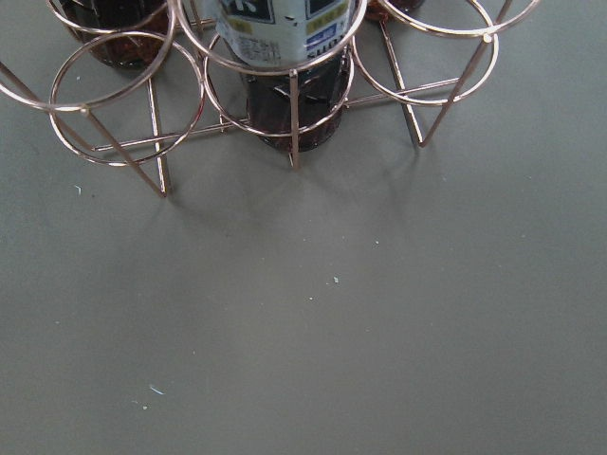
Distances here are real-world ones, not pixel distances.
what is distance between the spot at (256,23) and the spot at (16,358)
9.7 in
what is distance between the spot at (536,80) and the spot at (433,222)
5.4 in
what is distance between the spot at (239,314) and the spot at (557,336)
7.8 in
